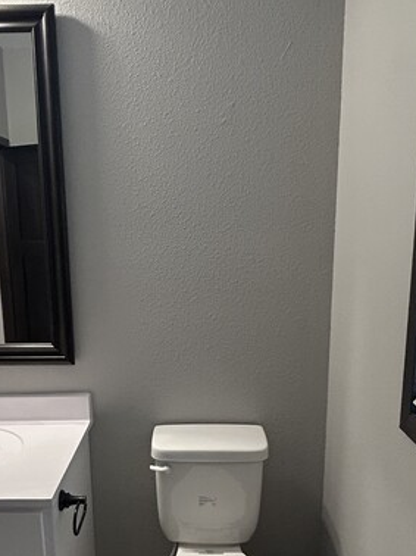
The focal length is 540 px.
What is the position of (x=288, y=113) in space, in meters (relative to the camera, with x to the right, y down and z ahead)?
(0.25, -0.50, 1.76)

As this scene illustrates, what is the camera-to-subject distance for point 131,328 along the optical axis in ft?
5.92

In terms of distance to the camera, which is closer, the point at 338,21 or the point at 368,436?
the point at 368,436

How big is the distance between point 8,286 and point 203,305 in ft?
2.15

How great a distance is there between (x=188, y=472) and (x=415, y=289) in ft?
3.01

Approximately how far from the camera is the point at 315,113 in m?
1.77

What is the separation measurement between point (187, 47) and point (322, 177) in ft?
1.90

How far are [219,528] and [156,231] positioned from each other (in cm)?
99

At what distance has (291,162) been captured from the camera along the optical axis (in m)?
1.78

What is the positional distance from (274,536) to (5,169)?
1.59m

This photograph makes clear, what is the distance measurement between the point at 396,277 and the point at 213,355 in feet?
2.37

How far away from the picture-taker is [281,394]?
6.09ft

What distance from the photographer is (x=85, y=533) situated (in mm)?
1726

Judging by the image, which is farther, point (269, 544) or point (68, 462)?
point (269, 544)

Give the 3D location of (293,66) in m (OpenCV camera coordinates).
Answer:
(0.26, -0.64, 1.75)

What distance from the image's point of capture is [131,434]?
1.84m

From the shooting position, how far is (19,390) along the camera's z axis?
1.80 m

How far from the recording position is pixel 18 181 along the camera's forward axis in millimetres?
1731

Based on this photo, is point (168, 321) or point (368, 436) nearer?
point (368, 436)

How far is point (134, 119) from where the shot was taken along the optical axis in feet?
5.69

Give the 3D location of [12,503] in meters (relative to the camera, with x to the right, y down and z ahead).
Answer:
(-0.49, 0.56, 1.26)
